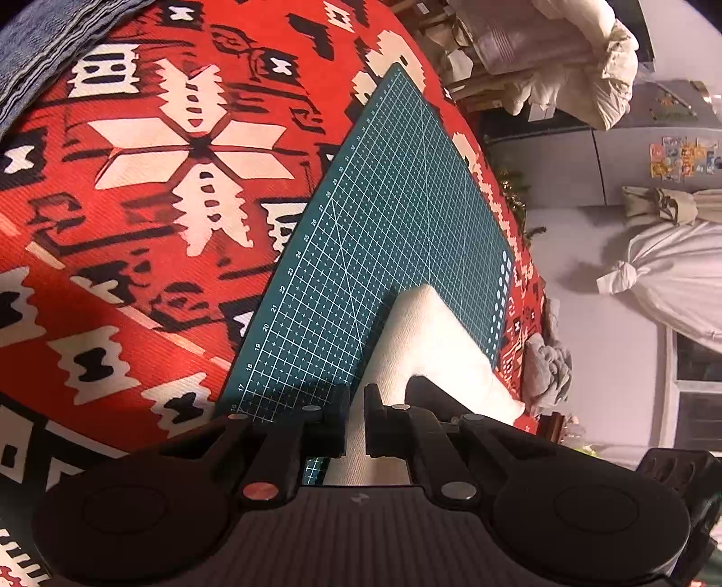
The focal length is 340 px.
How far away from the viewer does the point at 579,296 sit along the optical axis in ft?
4.50

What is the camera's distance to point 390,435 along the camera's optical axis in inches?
4.05

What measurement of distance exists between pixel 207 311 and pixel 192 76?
0.11 meters

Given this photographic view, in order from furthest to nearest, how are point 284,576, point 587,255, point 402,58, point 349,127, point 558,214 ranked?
point 558,214, point 587,255, point 402,58, point 349,127, point 284,576

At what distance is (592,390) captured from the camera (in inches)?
45.40

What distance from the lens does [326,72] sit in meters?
0.17

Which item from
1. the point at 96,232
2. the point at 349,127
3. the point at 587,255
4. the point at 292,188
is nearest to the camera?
the point at 96,232

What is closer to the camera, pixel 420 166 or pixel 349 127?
pixel 349 127

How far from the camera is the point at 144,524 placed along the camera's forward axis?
0.04 metres

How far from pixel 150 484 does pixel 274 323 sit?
10.4 cm

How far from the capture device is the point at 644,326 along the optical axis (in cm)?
108.0

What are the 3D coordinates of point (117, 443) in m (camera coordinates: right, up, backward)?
(-0.095, -0.050, -0.099)

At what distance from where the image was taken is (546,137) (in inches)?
48.66

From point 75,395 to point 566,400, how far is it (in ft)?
5.03

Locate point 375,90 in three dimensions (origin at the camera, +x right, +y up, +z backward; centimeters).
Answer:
(1.1, 15.9, -20.0)

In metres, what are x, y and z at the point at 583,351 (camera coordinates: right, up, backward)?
(1.000, -0.158, -1.256)

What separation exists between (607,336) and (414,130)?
145.0 cm

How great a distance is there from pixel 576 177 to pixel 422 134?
1.60 m

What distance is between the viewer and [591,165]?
122.2cm

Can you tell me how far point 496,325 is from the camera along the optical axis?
1.180 feet

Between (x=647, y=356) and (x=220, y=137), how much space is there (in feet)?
5.21

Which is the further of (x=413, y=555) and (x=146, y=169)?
(x=146, y=169)

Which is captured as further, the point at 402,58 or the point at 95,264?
the point at 402,58
